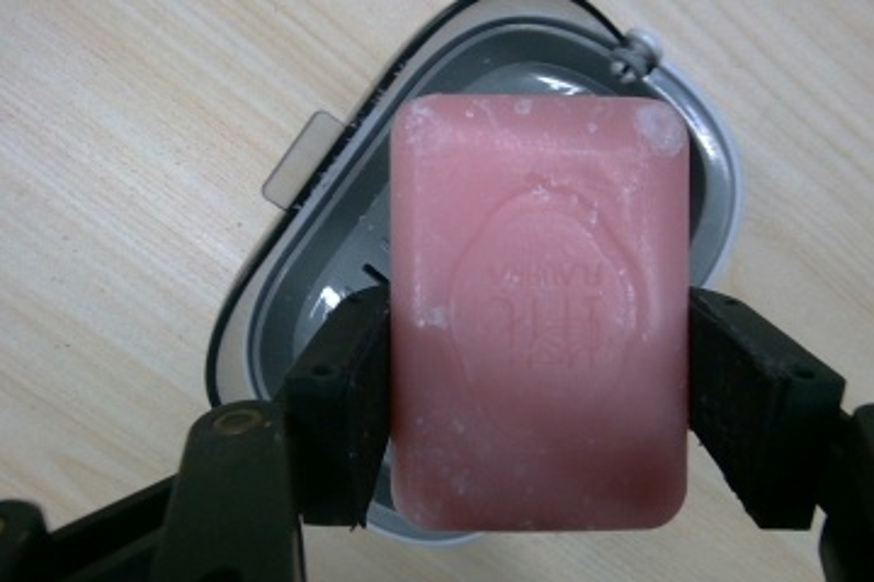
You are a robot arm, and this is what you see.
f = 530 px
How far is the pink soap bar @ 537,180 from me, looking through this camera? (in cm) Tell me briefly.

In camera coordinates, the pink soap bar @ 537,180 has a depth of 7.8 cm.

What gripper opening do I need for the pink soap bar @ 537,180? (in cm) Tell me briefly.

To grasp the pink soap bar @ 537,180, the gripper must open about 4.5 cm.

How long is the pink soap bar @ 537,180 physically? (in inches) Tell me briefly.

At full length, the pink soap bar @ 537,180 measures close to 2.6 in.

